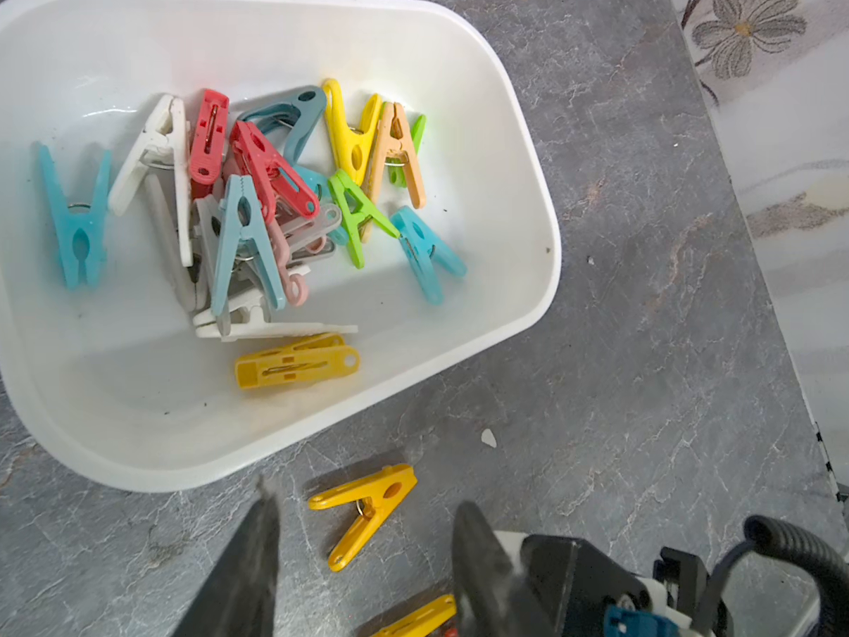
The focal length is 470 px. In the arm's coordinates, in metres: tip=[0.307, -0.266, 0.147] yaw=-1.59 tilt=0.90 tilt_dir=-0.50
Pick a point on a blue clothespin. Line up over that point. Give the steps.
Blue clothespin: at (80, 226)
Spot straight below the gripper: (254, 477)
Gap right in the picture ≈ -0.061 m
Gap up in the picture ≈ 0.086 m
Picture right, in the arm's axes = (cos(yaw), sin(yaw)) = (cos(-1.59), sin(-1.59)) = (-0.019, -1.000)
Picture up, in the arm's axes = (-sin(yaw), cos(yaw)) = (1.000, -0.019)
Move = gap right * picture right + gap up * picture up = -0.061 * (-0.019, -1.000) + 0.086 * (1.000, -0.019) = (0.087, 0.059) m
New position = tip + move = (0.307, -0.266) + (0.087, 0.059) = (0.394, -0.207) m
Distance to move = sqrt(0.087^2 + 0.059^2) = 0.105 m
Lined up before moving (within 0.02 m)? 0.105 >= 0.02, so no
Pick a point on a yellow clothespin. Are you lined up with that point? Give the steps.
Yellow clothespin: at (376, 493)
Spot straight below the gripper: (254, 477)
Gap right in the picture ≈ 0.078 m
Gap up in the picture ≈ -0.016 m
Picture right, in the arm's axes = (cos(yaw), sin(yaw)) = (cos(-1.59), sin(-1.59)) = (-0.019, -1.000)
Picture up, in the arm's axes = (-sin(yaw), cos(yaw)) = (1.000, -0.019)
Move = gap right * picture right + gap up * picture up = 0.078 * (-0.019, -1.000) + (-0.016) * (1.000, -0.019) = (-0.017, -0.078) m
New position = tip + move = (0.307, -0.266) + (-0.017, -0.078) = (0.290, -0.344) m
Distance to move = sqrt((-0.017)^2 + (-0.078)^2) = 0.080 m
Lined up (within 0.02 m)? 0.080 >= 0.02, so no
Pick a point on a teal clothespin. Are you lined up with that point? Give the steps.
Teal clothespin: at (245, 229)
Spot straight below the gripper: (254, 477)
Gap right in the picture ≈ -0.002 m
Gap up in the picture ≈ 0.087 m
Picture right, in the arm's axes = (cos(yaw), sin(yaw)) = (cos(-1.59), sin(-1.59)) = (-0.019, -1.000)
Picture up, in the arm's axes = (-sin(yaw), cos(yaw)) = (1.000, -0.019)
Move = gap right * picture right + gap up * picture up = -0.002 * (-0.019, -1.000) + 0.087 * (1.000, -0.019) = (0.087, 0.000) m
New position = tip + move = (0.307, -0.266) + (0.087, 0.000) = (0.394, -0.266) m
Distance to move = sqrt(0.087^2 + 0.000^2) = 0.087 m
Lined up (within 0.02 m)? 0.087 >= 0.02, so no
